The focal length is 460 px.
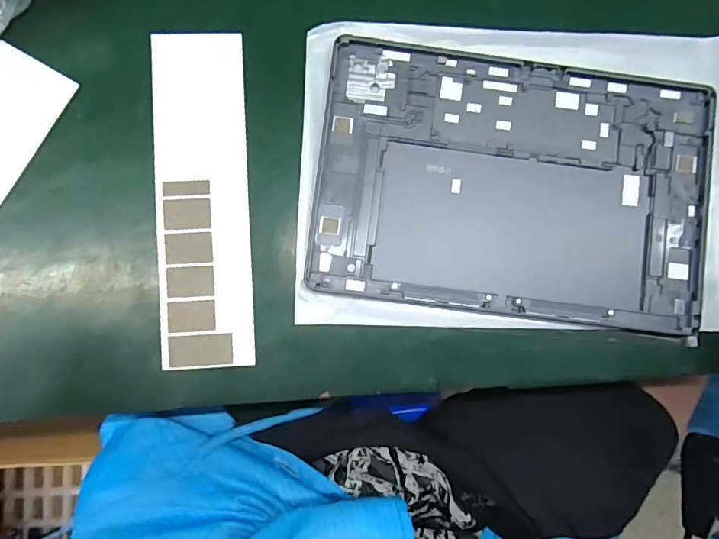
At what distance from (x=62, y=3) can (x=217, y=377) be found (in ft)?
0.869

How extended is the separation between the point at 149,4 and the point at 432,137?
0.679 ft

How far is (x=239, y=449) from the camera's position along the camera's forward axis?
0.371 meters

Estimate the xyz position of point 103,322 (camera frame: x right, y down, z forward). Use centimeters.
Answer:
(-16.2, 3.4, 29.3)

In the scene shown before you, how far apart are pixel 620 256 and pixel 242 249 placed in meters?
0.248

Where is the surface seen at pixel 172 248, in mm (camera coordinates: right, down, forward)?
(-120, -13, 298)

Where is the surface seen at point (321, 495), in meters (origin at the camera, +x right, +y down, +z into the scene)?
(-0.029, 0.172, 0.344)

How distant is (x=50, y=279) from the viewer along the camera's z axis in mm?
297

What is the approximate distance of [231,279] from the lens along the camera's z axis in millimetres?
297

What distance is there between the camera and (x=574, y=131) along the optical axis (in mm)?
314

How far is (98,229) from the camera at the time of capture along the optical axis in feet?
0.982

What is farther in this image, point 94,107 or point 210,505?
point 210,505

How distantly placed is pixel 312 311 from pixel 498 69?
0.665ft

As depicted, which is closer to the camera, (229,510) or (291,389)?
(291,389)

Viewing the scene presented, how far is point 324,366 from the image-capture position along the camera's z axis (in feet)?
0.974

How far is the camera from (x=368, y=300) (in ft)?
0.974

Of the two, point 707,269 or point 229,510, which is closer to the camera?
point 707,269

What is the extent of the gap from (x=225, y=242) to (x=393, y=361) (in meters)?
0.133

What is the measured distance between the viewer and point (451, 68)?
31.4 cm

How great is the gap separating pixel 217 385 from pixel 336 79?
0.697 ft

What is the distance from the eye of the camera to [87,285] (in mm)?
297
